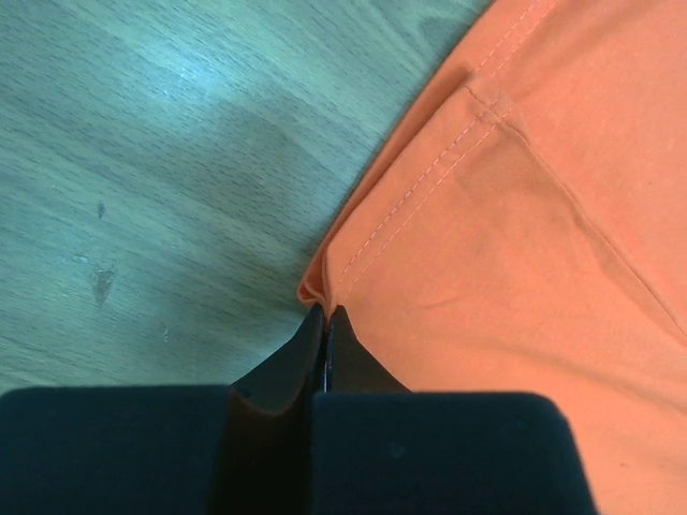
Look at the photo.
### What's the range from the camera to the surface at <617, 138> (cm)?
About 17.0 centimeters.

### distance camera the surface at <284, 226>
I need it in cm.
About 14.8 centimeters.

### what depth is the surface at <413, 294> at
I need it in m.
About 0.165 meters.

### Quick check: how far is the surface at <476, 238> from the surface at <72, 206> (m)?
About 0.141 meters.

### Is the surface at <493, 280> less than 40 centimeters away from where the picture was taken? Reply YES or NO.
YES.

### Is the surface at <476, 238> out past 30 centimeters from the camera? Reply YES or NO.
NO.

